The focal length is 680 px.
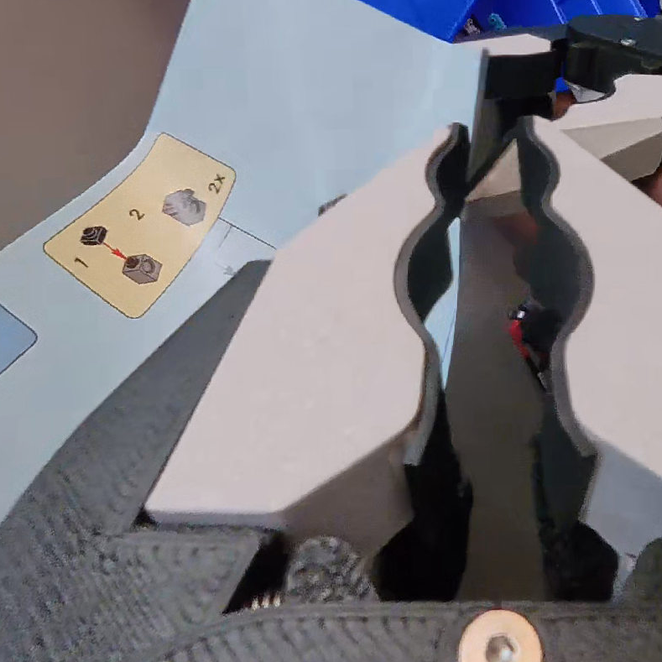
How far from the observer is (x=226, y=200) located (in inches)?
8.94

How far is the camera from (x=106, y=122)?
227mm

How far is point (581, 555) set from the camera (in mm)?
280

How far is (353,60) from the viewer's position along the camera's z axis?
0.596 ft

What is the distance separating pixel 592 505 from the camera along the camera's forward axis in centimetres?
7.2

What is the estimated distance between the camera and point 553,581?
26.8 cm

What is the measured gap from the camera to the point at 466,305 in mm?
307
